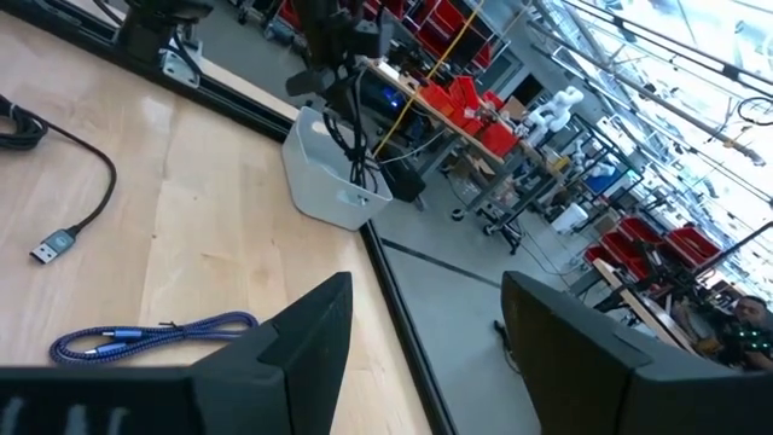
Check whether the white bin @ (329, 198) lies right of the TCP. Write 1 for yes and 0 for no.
0

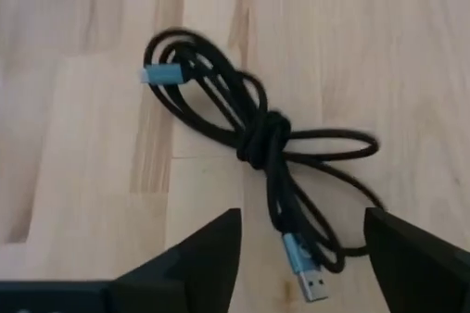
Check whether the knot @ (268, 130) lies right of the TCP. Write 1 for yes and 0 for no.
0

